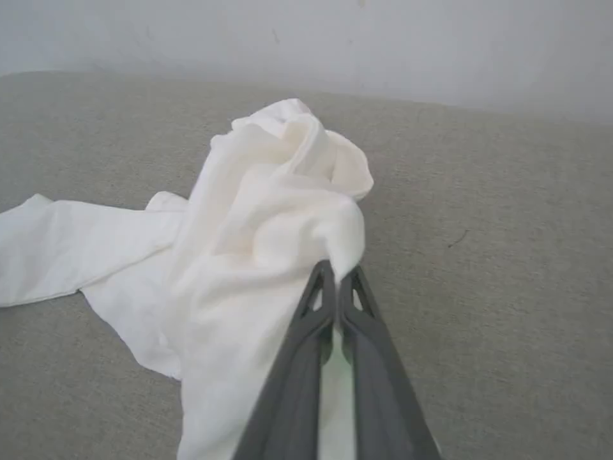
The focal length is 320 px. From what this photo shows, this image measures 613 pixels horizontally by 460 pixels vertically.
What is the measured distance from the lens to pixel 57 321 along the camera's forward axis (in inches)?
9.92

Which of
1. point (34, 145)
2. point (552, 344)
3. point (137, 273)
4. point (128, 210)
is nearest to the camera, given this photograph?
point (552, 344)

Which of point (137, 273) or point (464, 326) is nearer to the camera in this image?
point (464, 326)

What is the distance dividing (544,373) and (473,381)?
46 mm

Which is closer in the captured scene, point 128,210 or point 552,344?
point 552,344

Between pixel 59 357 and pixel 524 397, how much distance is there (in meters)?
0.31

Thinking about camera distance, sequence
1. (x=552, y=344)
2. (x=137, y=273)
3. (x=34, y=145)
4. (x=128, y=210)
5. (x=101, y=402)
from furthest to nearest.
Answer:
(x=34, y=145)
(x=128, y=210)
(x=137, y=273)
(x=101, y=402)
(x=552, y=344)

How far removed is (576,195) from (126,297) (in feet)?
1.21

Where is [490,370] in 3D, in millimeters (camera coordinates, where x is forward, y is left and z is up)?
(185, -114, -88)

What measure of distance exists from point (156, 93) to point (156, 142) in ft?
0.36

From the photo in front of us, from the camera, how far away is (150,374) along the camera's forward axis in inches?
8.68

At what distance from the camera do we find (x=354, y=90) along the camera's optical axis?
46.3 centimetres

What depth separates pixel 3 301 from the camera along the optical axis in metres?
0.27

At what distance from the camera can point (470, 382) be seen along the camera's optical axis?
0.18m

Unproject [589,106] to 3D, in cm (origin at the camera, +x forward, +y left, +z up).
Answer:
(36.8, -36.9, 16.3)

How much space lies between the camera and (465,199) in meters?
0.25

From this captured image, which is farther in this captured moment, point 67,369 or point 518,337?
point 67,369

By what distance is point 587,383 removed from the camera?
172 millimetres

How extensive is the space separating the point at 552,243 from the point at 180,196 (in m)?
0.31

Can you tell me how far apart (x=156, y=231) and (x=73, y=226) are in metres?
0.09

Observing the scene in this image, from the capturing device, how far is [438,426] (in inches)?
6.93

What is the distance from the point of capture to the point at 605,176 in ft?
0.81

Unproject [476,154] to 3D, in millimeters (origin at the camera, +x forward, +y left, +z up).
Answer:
(278, -157, 71)
